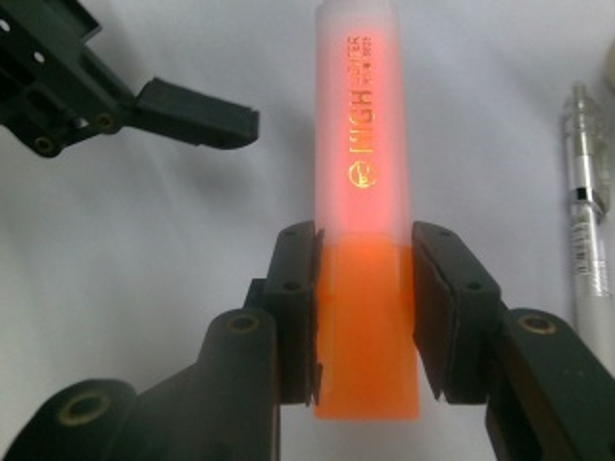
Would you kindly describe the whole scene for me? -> Two black gripper fingers hold an orange highlighter upright in the frame, with gold lettering on its translucent, pinkish cap. A clear and silver pen lies on the pale surface to the right, and part of another black mechanical arm or gripper reaches in from the upper left. A small part of a pale object is also visible at the right edge.
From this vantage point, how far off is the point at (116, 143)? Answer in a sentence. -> I'd estimate 205 millimetres.
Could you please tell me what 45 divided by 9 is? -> 45 divided by 9 is 5.
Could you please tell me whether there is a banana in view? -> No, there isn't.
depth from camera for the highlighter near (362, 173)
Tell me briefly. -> Around 86 millimetres.
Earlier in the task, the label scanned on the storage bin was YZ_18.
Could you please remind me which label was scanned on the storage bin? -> The label scanned on the storage bin was YZ_18.
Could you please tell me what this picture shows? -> A black gripper is holding an orange highlighter with a translucent cap above a pale surface.
